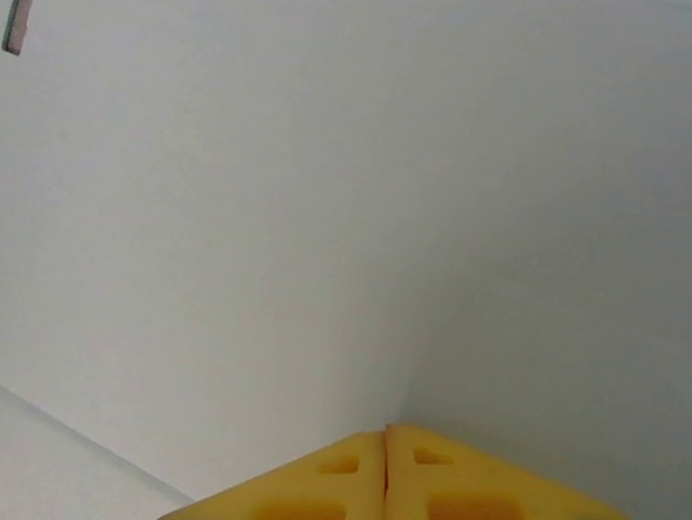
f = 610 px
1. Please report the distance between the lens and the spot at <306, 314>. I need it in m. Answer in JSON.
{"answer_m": 0.103}
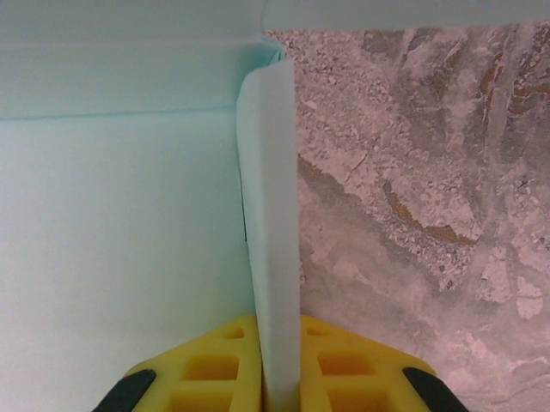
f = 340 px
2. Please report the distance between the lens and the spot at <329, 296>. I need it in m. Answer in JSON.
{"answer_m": 0.103}
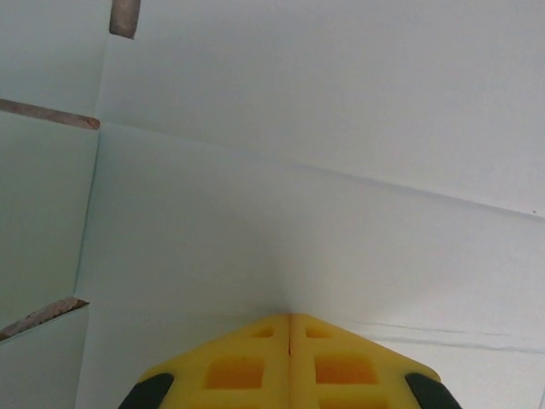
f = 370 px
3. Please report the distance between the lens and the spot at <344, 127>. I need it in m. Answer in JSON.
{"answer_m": 0.091}
